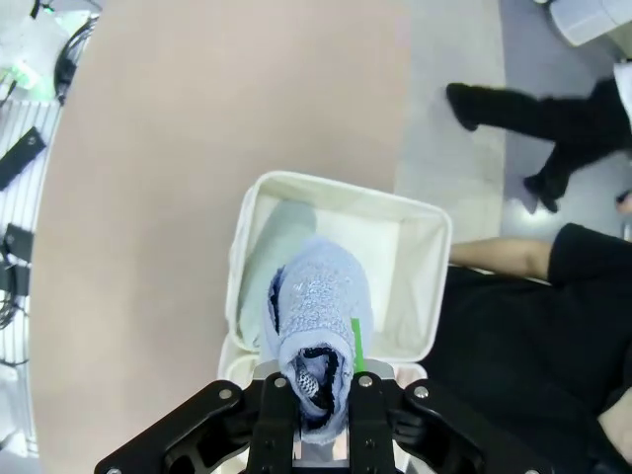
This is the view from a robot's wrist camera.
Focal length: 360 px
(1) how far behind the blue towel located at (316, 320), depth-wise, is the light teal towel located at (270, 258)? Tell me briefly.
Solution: Close to 0.328 meters.
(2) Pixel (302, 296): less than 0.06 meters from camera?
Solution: no
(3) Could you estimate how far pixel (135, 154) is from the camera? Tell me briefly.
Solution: The depth is 0.504 meters.
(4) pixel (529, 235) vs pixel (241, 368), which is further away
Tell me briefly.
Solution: I'd go with pixel (529, 235).
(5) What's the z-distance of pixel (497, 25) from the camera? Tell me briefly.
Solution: Somewhere near 1.755 meters.
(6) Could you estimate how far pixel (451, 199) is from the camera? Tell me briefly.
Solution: Roughly 1.647 meters.
